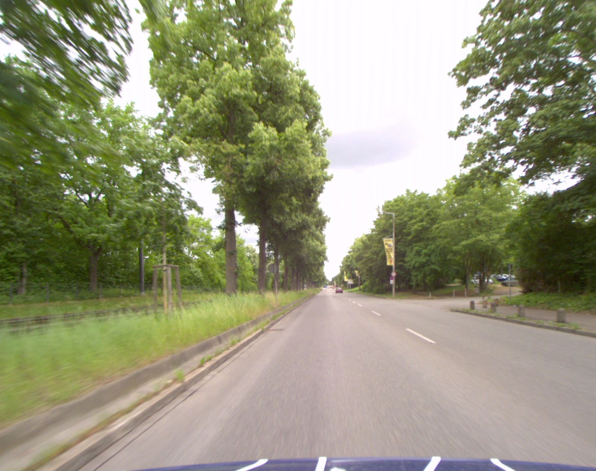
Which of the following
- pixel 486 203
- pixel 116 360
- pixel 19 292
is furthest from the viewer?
pixel 486 203

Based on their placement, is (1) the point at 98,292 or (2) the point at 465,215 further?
(2) the point at 465,215

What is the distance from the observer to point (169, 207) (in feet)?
36.1

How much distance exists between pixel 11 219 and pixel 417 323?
23384mm

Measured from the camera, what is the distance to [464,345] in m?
8.57

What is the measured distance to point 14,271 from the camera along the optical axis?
69.9 ft

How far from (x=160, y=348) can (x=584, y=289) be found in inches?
817

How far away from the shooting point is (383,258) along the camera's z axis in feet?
158

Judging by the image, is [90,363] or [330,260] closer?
[90,363]

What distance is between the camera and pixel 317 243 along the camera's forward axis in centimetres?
3894

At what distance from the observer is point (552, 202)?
1554 centimetres

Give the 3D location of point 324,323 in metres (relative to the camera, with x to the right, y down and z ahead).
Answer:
(1.33, 4.15, 15.28)

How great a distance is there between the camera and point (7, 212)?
2114cm

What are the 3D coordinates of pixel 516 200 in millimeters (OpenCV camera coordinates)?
(22106, -3449, 33129)

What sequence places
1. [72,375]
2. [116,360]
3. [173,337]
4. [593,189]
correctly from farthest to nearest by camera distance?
[593,189] > [173,337] > [116,360] > [72,375]

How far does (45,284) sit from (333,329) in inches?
839

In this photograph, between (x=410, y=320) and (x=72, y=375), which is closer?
(x=72, y=375)

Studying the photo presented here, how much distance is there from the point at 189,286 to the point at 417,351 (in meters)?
43.6

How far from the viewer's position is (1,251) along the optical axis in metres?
20.9

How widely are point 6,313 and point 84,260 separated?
822 cm

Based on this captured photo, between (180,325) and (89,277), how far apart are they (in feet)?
77.0

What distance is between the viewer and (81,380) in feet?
14.6

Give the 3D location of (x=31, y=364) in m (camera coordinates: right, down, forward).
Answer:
(-3.33, 1.64, 4.31)
